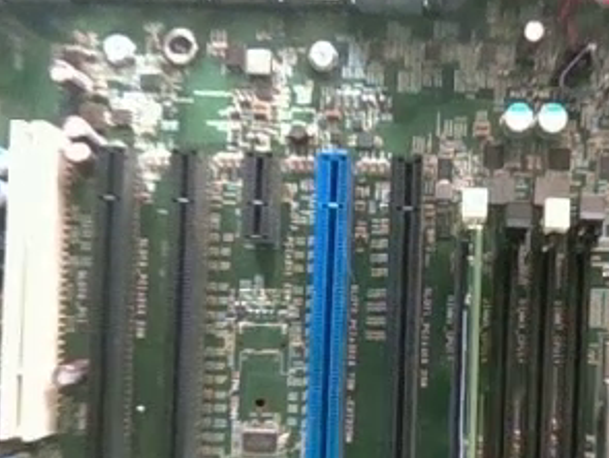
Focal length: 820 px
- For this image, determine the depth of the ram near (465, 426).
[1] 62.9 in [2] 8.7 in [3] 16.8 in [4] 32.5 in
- 2
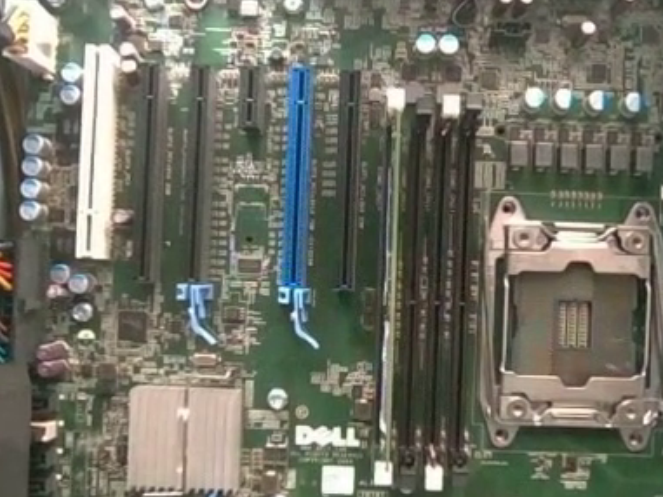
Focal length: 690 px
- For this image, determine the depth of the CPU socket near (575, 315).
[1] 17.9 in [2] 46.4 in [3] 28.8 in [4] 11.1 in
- 4
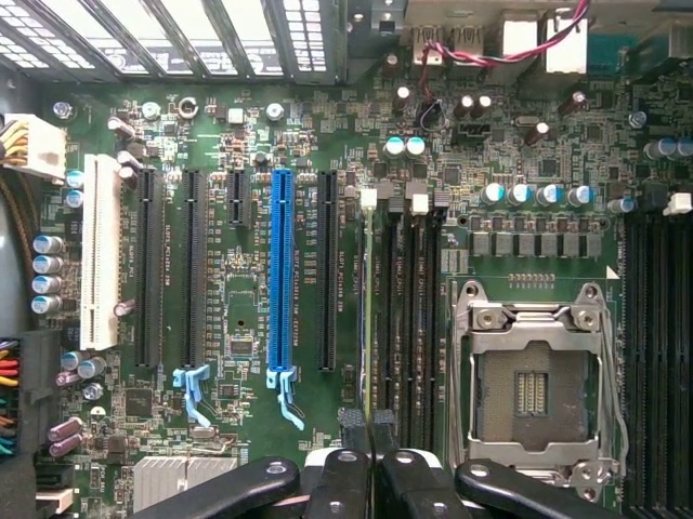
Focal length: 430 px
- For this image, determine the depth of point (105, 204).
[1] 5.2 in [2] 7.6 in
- 2
